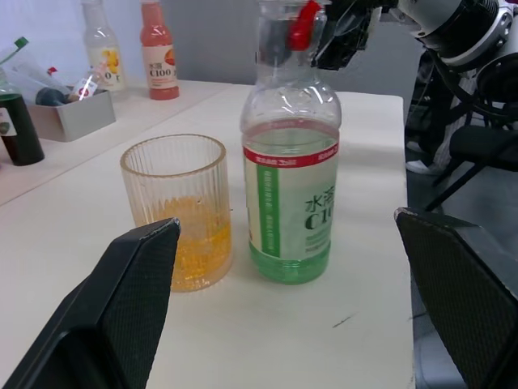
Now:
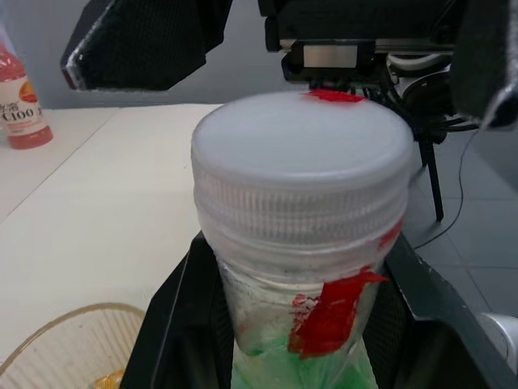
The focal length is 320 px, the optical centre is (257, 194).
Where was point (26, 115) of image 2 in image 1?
[165, 73]
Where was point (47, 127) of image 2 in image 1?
[176, 87]
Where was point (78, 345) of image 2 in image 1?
[174, 160]
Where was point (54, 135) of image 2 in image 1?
[180, 94]
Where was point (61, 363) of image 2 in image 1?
[163, 165]
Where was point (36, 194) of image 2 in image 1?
[160, 125]
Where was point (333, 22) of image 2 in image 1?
out of view
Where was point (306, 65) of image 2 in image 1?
out of view
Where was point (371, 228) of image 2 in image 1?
out of view
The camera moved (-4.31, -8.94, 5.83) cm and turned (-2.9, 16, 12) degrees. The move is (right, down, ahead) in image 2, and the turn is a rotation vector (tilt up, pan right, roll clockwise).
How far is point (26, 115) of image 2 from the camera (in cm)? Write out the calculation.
In image 1: (165, 73)
Lens distortion: small
Without the rotation = (165, 73) rotated by (2.9, -16, -12) degrees = (23, 71)
Shift in y = 71 - 115 = -44 px
Pixels from centre = 71 - 194 = -123 px
Depth = (focal length * move down - pixels from centre * move ahead) / shift = (320 * (-8.94) - (-123) * 5.83) / (-44) = (-2860.8 - (-717.09)) / (-44) = -2143.71 / (-44) = 48.7 cm
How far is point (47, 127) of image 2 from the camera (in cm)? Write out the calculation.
In image 1: (176, 87)
Lens distortion: small
Without the rotation = (176, 87) rotated by (2.9, -16, -12) degrees = (42, 85)
Shift in y = 85 - 127 = -42 px
Pixels from centre = 85 - 194 = -109 px
Depth = (focal length * move down - pixels from centre * move ahead) / shift = (320 * (-8.94) - (-109) * 5.83) / (-42) = (-2860.8 - (-635.47)) / (-42) = -2225.33 / (-42) = 53.0 cm
